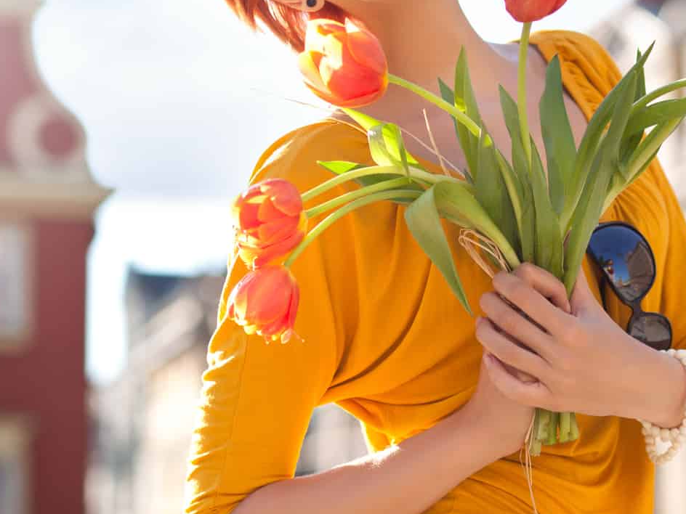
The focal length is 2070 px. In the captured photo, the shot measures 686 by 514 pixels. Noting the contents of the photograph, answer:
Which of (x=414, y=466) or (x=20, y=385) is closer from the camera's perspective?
(x=414, y=466)

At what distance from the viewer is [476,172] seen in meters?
2.02

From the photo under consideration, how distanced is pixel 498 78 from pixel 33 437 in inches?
970

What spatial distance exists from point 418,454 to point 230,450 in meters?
0.19

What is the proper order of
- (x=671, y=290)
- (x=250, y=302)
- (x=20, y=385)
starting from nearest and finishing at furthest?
(x=250, y=302) < (x=671, y=290) < (x=20, y=385)

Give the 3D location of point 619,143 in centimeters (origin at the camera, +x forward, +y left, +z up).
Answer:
(204, -27, 11)

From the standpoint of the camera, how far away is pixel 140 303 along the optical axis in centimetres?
6178

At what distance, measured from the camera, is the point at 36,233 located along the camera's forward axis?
26.4 m

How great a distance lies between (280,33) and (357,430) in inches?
1327

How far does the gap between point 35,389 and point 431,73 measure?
2460 centimetres

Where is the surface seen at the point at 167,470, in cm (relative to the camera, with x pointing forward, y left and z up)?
(5370, 456, -556)

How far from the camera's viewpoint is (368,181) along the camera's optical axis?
6.82 ft

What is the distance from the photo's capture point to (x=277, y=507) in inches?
81.8

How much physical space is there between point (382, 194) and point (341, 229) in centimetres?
11

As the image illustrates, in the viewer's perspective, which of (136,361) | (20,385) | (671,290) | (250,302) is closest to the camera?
(250,302)

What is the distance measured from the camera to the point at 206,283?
5253cm

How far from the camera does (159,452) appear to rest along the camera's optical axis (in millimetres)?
54908

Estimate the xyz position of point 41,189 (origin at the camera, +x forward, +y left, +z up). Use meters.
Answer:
(26.29, 3.85, 0.87)

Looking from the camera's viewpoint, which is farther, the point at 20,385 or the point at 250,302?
the point at 20,385

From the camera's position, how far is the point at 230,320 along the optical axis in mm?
2117

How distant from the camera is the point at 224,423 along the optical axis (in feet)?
6.91

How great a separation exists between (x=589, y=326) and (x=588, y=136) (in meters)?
0.19

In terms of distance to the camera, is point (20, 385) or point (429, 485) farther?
point (20, 385)
